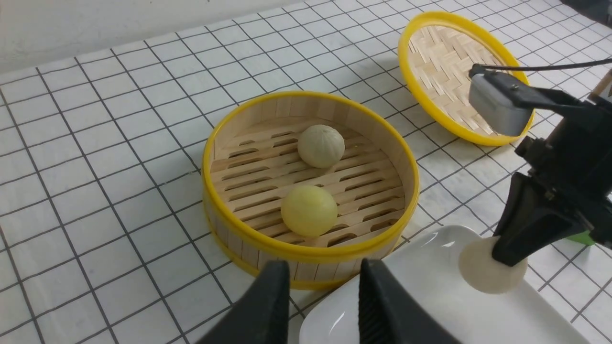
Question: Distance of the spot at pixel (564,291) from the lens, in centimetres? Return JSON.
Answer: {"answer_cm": 46.3}

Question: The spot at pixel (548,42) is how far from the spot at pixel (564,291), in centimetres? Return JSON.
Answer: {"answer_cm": 52.8}

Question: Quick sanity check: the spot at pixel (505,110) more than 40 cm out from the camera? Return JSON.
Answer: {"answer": false}

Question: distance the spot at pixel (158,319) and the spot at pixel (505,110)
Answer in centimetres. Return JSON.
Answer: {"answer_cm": 33.5}

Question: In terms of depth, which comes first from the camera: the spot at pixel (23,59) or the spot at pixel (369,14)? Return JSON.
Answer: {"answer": "spot at pixel (23,59)"}

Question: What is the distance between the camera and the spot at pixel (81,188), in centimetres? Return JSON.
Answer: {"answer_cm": 46.5}

